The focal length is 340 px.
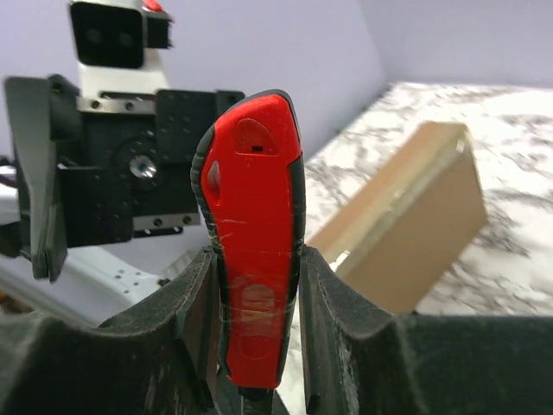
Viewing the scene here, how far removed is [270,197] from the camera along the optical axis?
0.379ft

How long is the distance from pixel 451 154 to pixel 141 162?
0.34 m

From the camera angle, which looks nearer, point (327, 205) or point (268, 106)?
point (268, 106)

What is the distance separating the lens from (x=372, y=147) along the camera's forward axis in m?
0.79

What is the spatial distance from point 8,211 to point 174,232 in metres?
0.32

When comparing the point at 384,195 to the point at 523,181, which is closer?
the point at 384,195

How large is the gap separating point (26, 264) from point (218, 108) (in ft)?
2.44

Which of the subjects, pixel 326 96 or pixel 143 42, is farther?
pixel 326 96

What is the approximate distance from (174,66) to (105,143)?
23.10 inches

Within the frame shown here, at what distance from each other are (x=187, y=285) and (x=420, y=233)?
0.38 meters

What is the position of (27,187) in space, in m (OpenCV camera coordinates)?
(-0.121, -0.011, 0.161)

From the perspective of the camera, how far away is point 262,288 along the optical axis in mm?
134

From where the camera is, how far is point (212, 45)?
0.75m

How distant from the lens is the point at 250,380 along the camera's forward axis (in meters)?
0.16

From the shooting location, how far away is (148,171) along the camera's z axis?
0.752 feet

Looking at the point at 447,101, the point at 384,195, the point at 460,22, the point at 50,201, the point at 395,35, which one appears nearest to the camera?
the point at 50,201

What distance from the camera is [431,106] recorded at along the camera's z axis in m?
0.77

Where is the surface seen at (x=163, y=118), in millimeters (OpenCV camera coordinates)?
(-76, -60, 221)

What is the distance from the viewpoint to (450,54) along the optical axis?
0.75 meters

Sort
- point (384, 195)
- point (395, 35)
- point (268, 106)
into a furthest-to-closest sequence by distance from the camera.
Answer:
point (395, 35) → point (384, 195) → point (268, 106)

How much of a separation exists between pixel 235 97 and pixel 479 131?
586 millimetres

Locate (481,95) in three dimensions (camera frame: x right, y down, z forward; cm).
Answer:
(42.9, -24.3, 71.0)

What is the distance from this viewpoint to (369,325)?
6.8cm
